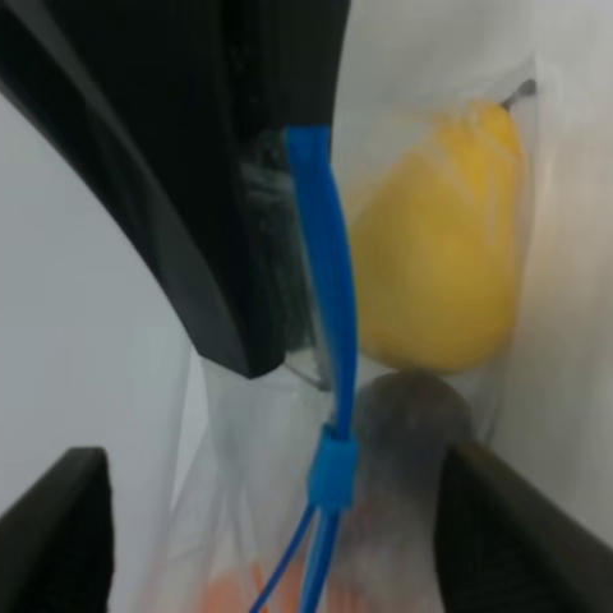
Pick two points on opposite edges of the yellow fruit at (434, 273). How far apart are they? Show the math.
True size ≈ 6.9 cm
Endpoints: (434, 125), (434, 369)
Apparent size = 369 − 125 = 244 px
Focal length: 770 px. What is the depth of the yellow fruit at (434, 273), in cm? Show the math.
Depth = focal length × true size / apparent size = 770 × 6.9 / 244 = 21.8 cm
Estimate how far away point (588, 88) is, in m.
0.24
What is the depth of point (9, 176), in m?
0.43
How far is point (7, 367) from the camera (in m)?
0.44
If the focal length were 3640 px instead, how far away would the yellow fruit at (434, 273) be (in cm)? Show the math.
Depth = focal length × true size / apparent size = 3640 × 6.9 / 244 = 102.9 cm
